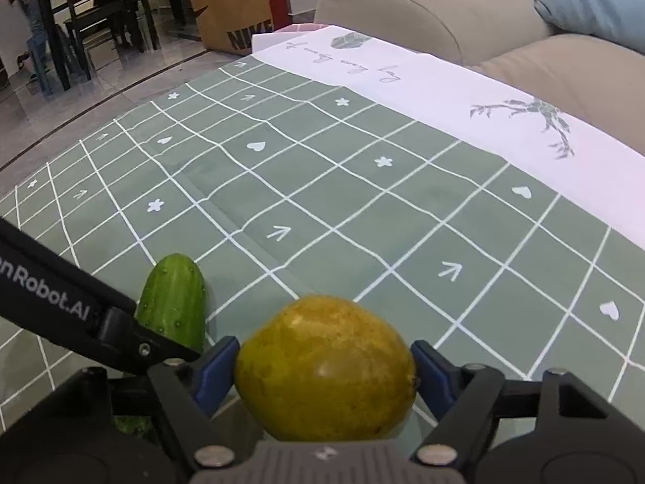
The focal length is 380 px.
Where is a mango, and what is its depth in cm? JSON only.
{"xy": [327, 371], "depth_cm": 11.0}
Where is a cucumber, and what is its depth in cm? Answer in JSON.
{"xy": [175, 300], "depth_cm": 17.0}
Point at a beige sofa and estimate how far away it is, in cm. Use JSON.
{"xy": [434, 12], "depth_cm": 46.0}
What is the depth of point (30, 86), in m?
2.24
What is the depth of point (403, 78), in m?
0.38
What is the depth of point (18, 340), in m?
0.19
